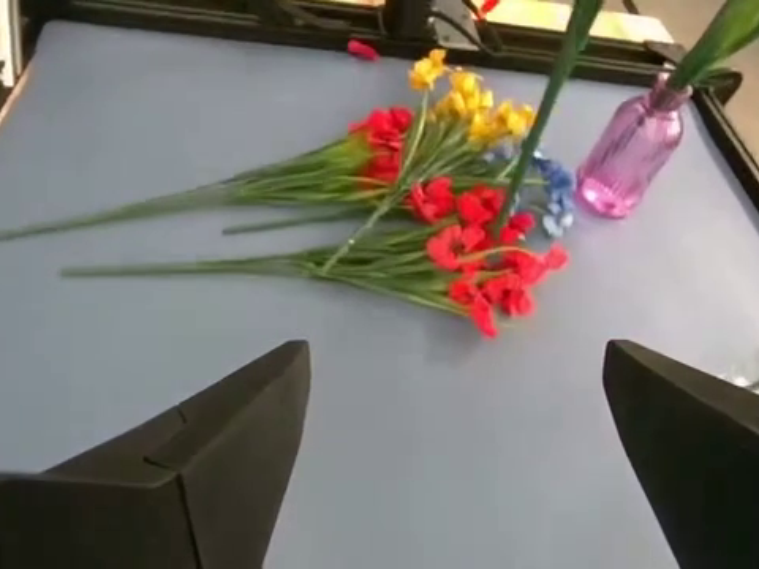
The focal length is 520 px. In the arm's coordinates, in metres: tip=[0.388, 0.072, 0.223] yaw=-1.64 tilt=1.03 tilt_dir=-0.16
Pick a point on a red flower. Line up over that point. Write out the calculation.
Red flower: at (457, 239)
Spot straight below the gripper: (382, 562)
Error right in the image: about 0.041 m
Error up in the image: about 0.207 m
Image right, in the arm's axes = (cos(yaw), sin(yaw)) = (cos(-1.64), sin(-1.64)) = (-0.069, -0.998)
Image up, in the arm's axes = (-sin(yaw), cos(yaw)) = (0.998, -0.069)
Move = error right * image right + error up * image up = 0.041 * (-0.069, -0.998) + 0.207 * (0.998, -0.069) = (0.204, -0.055) m
New position = tip + move = (0.388, 0.072) + (0.204, -0.055) = (0.592, 0.017) m
Length of the move = sqrt(0.204^2 + (-0.055)^2) = 0.211 m
Lined up already (within 0.02 m)? 0.211 >= 0.02, so no
